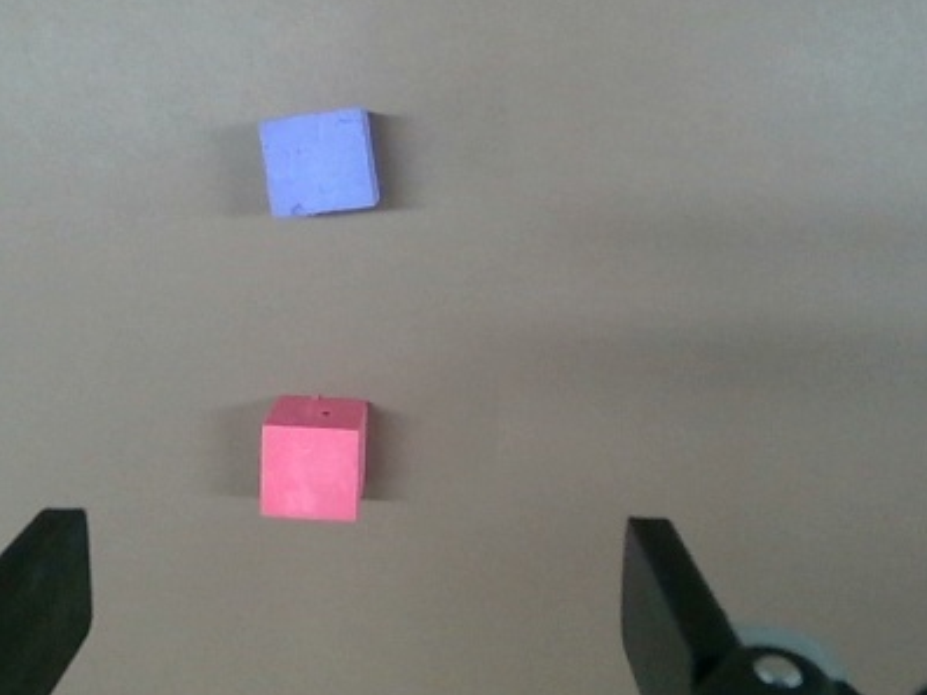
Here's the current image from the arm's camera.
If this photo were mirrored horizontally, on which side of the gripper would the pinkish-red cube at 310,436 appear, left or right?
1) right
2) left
1)
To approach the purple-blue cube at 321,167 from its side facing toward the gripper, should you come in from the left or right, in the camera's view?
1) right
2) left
1)
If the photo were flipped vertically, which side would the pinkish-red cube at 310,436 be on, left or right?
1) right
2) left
2)
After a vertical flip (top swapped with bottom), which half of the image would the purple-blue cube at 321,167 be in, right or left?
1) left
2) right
1)
